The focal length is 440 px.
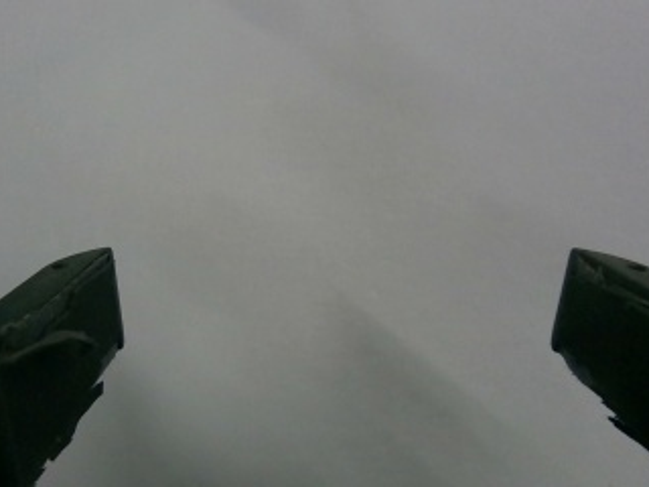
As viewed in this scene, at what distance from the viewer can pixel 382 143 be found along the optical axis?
0.598 ft

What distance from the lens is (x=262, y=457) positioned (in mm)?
138

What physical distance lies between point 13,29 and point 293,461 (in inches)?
9.30

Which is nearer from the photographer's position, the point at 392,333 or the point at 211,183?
the point at 392,333

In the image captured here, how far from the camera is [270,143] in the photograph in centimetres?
18.2

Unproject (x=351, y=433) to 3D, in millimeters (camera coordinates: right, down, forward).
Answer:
(8, 61, 141)

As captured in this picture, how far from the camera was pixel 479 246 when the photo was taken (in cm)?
16.6

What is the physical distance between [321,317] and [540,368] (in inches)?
2.92

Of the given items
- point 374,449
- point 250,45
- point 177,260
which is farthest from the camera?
point 250,45

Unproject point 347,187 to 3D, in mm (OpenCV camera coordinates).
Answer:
(9, -22, 174)

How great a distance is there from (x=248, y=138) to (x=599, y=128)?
0.144 meters

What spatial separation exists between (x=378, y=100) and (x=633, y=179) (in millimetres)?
104

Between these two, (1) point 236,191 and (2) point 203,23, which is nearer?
(1) point 236,191

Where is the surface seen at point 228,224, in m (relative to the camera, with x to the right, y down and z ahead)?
(-0.037, -0.007, 0.168)

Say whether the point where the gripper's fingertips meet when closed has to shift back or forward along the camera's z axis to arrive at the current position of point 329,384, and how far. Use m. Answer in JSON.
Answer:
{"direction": "forward", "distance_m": 0.034}

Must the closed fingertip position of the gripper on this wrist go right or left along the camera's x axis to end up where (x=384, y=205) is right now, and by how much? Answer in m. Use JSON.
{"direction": "right", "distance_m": 0.022}

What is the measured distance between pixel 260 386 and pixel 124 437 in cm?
4.7

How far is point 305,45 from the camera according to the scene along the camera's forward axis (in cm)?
20.1

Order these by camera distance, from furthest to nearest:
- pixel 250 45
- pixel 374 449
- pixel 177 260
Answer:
pixel 250 45 → pixel 177 260 → pixel 374 449

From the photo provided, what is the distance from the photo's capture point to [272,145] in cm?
18.1

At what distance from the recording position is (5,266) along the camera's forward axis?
0.160 metres

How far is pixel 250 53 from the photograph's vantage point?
20.0 cm

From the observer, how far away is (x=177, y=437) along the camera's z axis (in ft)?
0.458

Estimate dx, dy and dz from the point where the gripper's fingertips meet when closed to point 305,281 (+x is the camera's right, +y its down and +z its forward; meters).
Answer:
(-0.008, 0.005, 0.047)

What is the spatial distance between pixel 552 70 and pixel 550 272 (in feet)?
0.310

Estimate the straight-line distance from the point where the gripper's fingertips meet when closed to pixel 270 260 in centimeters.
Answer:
5.4

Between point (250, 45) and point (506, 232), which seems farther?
point (250, 45)
